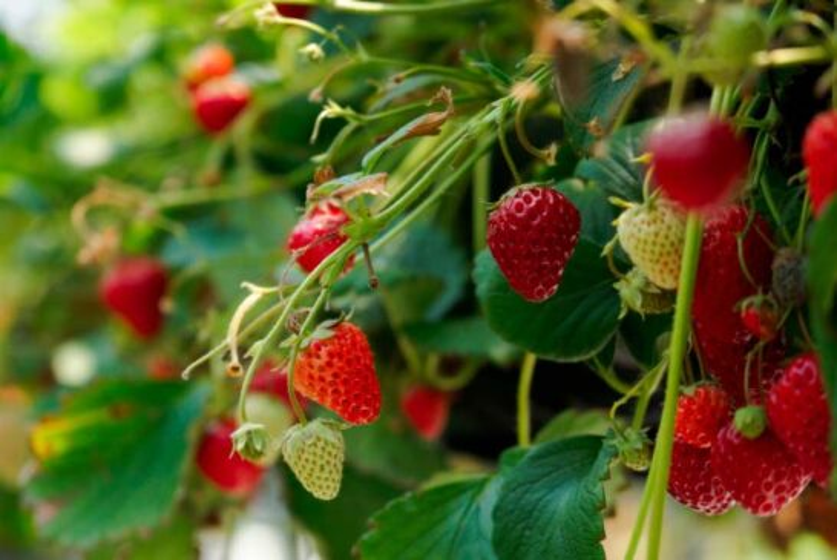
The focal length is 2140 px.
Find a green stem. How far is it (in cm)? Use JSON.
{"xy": [284, 319], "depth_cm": 66.7}
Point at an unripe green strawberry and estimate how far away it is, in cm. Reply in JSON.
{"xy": [653, 240], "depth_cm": 64.9}
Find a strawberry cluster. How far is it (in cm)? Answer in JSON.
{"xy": [751, 445], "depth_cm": 65.0}
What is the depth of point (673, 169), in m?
0.56
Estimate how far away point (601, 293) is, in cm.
74.3
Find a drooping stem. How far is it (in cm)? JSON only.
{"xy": [675, 375], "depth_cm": 64.7}
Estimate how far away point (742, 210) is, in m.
0.66
